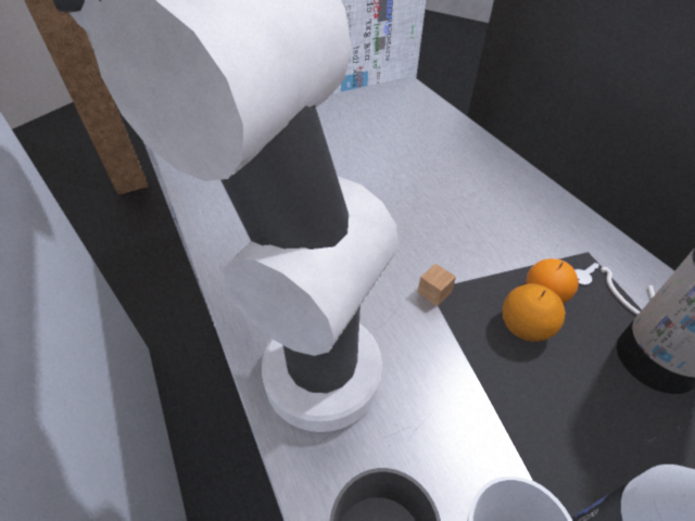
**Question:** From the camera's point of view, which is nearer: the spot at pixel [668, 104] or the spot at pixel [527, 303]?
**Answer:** The spot at pixel [527, 303].

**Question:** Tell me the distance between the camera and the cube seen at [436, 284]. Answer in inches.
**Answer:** 21 inches.

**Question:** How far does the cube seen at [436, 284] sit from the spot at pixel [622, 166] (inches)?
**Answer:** 23 inches.

